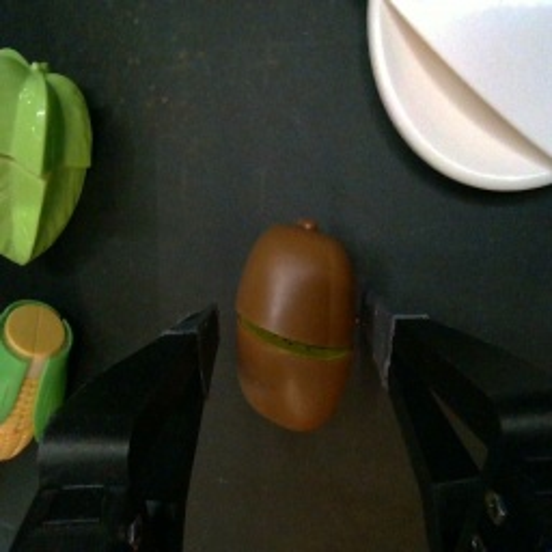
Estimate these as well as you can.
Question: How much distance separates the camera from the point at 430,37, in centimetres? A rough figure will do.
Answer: 13 cm.

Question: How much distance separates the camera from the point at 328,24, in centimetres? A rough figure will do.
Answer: 15 cm.

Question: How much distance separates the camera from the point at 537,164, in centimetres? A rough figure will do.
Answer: 13 cm.

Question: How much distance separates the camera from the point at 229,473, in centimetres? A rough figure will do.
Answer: 18 cm.

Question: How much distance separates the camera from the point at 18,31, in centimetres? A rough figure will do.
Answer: 19 cm.

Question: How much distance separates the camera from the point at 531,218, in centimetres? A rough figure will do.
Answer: 13 cm.

